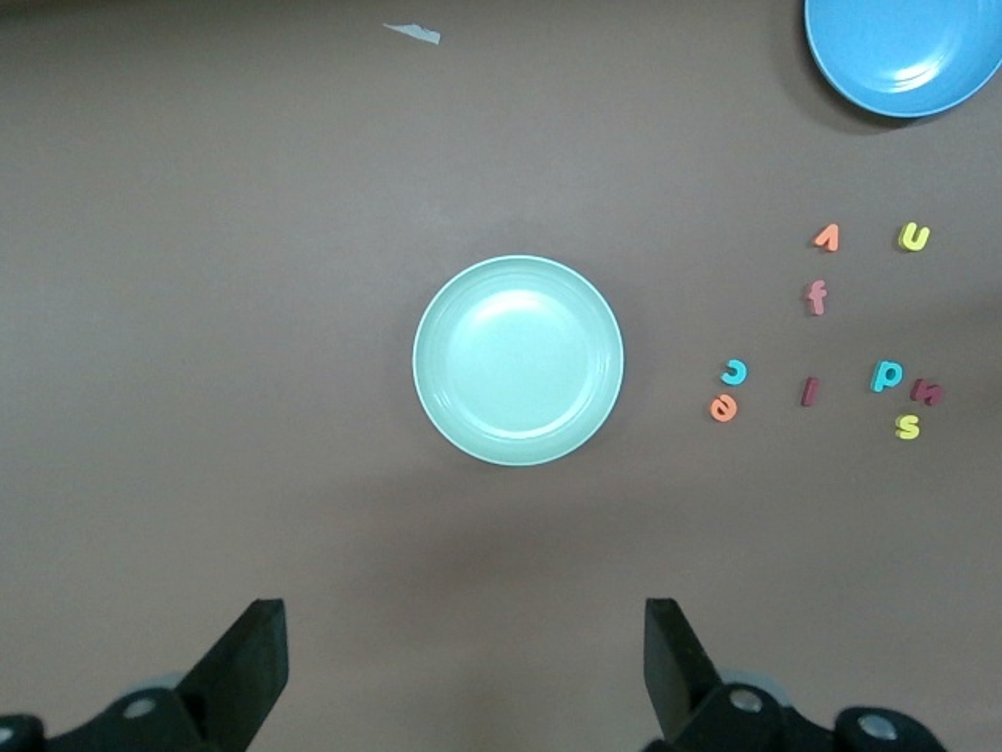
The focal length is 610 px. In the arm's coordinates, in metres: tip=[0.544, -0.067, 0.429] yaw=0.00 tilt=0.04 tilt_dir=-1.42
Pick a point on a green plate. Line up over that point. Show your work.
Green plate: at (517, 359)
Where the gripper would land: (492, 389)
Offset right in the picture: about 0.024 m
Offset up in the picture: about 0.028 m
Picture right, in the arm's axes = (cos(yaw), sin(yaw)) = (cos(0.00), sin(0.00)) = (1.000, 0.000)
Picture up, in the arm's axes = (-sin(yaw), cos(yaw)) = (0.000, 1.000)
Move = offset right * picture right + offset up * picture up = 0.024 * (1.000, 0.000) + 0.028 * (0.000, 1.000) = (0.024, 0.028) m
Goal = tip + move = (0.544, -0.067) + (0.024, 0.028) = (0.568, -0.039) m
Distance to move = sqrt(0.024^2 + 0.028^2) = 0.037 m
Lined up before the move (within 0.02 m)? 0.037 >= 0.02, so no
